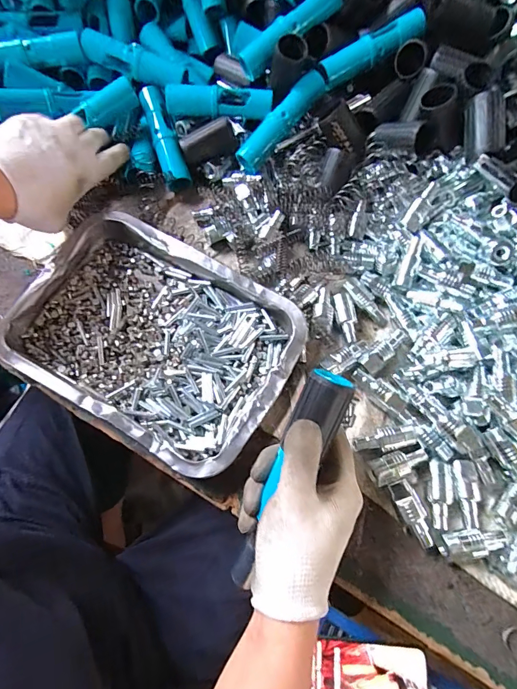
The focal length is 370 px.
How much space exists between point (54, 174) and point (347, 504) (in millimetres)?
379

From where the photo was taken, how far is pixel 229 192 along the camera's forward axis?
43.3cm

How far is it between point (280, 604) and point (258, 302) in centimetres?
24.7

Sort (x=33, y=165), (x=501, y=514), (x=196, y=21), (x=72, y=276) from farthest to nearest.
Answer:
(x=196, y=21), (x=72, y=276), (x=33, y=165), (x=501, y=514)

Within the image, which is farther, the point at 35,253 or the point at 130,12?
the point at 130,12

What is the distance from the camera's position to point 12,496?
0.461 meters

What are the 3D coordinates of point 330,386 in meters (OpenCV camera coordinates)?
(0.048, 0.029, 0.246)

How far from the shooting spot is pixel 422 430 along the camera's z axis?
32.3 cm

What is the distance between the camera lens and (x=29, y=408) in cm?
55.1

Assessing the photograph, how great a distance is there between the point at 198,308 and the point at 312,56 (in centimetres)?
31.3

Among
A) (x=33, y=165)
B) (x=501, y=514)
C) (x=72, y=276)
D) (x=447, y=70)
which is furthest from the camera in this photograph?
(x=447, y=70)

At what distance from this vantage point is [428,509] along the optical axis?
304 mm

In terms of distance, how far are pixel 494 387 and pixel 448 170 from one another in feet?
0.840

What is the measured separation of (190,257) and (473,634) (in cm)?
39.5

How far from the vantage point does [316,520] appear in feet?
0.758

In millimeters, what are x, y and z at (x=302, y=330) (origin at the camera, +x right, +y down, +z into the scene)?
(41, -12, 349)

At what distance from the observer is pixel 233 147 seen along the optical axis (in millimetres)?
439

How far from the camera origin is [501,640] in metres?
0.272

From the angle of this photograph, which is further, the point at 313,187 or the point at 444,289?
the point at 313,187

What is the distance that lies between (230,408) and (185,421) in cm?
4.2

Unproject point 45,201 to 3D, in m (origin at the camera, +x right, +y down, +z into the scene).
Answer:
(-0.195, -0.131, 0.340)

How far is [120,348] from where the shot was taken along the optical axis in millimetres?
360

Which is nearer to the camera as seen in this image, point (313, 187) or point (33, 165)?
point (33, 165)
